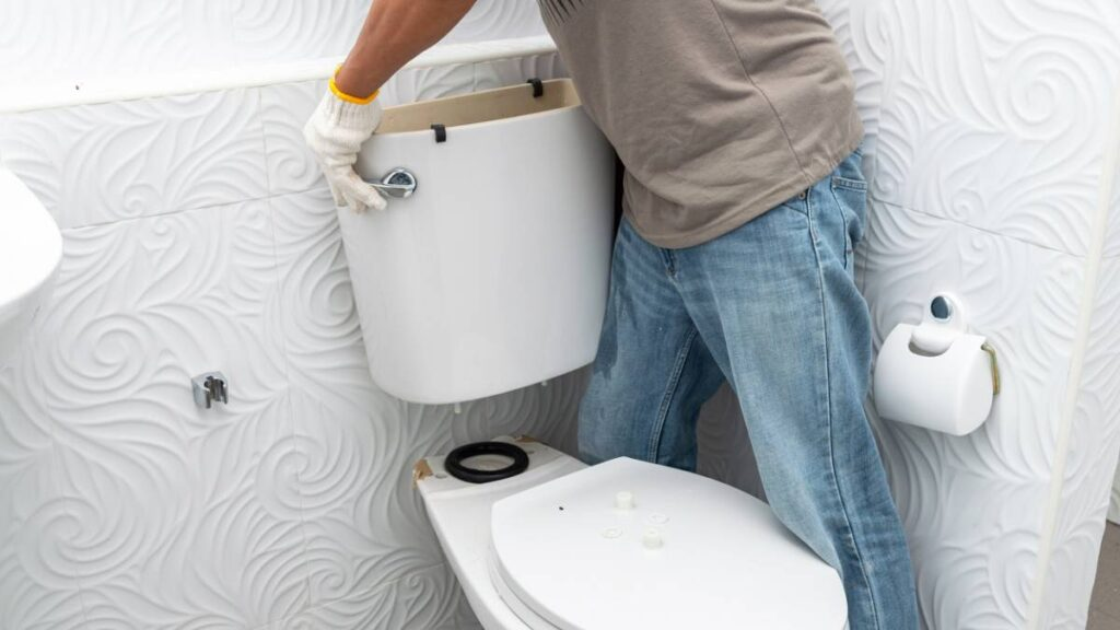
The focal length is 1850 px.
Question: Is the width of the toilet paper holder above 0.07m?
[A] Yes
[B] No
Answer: A

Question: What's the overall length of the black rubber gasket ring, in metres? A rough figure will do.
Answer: 0.1m

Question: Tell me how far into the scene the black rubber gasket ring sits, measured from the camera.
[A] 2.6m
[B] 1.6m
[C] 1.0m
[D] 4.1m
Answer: A

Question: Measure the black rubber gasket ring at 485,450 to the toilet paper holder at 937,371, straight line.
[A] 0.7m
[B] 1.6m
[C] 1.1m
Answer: A

